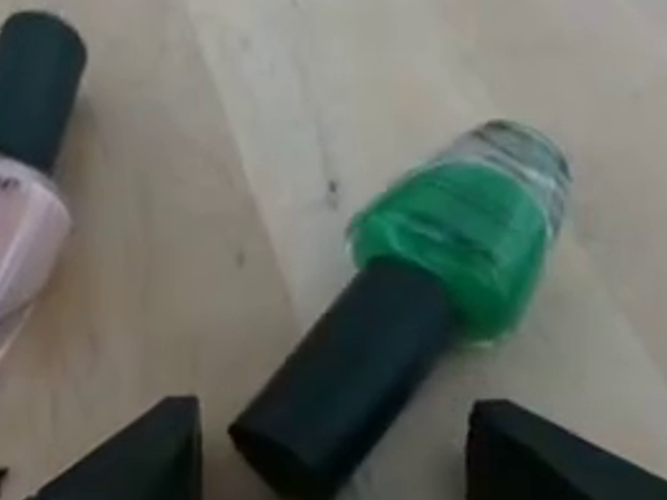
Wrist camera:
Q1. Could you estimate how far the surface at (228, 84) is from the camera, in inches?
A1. 5.7

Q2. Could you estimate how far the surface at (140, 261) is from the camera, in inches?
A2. 4.9

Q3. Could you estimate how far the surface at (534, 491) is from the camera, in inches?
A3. 3.4

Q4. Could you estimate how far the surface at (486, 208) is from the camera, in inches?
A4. 4.4

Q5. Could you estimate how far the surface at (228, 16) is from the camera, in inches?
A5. 6.0

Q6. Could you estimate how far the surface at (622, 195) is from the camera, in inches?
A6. 5.2

